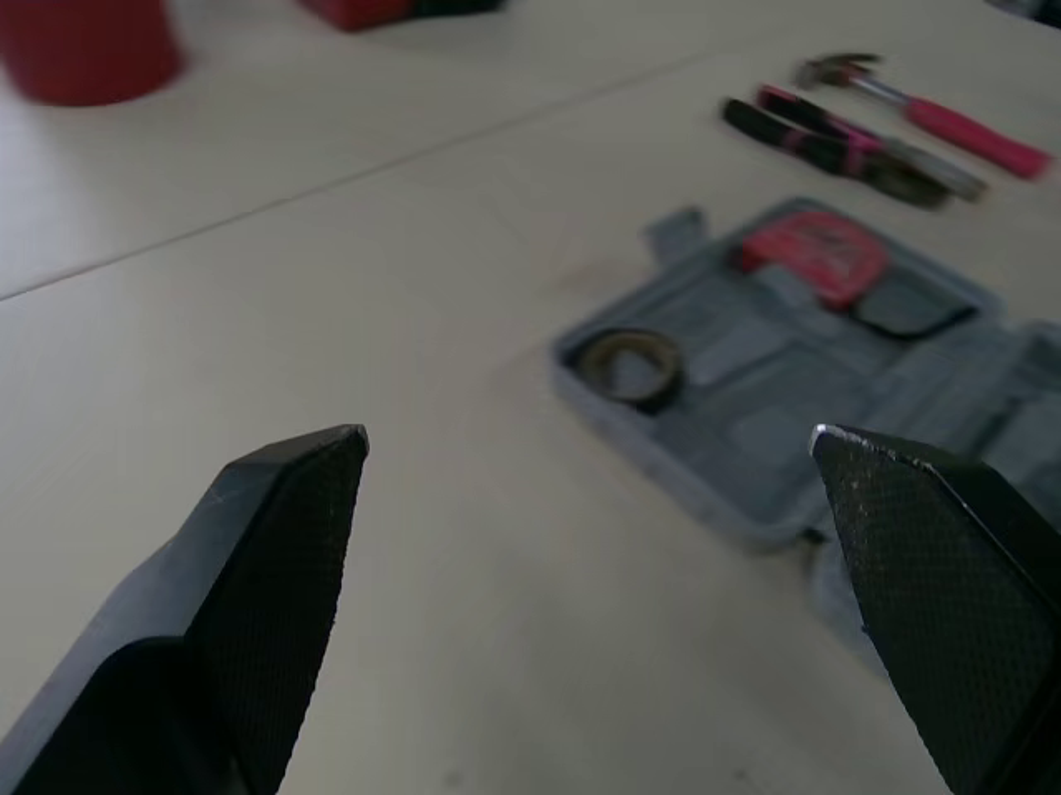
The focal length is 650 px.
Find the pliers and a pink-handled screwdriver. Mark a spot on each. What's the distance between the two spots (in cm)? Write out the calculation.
Pliers: at (834, 144), depth ≈ 40.9 cm
Pink-handled screwdriver: at (846, 70), depth ≈ 49.2 cm
Gap in the image plane ≈ 10.3 cm
Depth gap = 49.2 − 40.9 = 8.3 cm
Total distance = √(gap in the image plane² + depth gap²) = √(10.3² + 8.3²) = 13.2 cm
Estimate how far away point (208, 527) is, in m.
0.066
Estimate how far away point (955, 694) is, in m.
0.069
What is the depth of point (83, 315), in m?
0.287
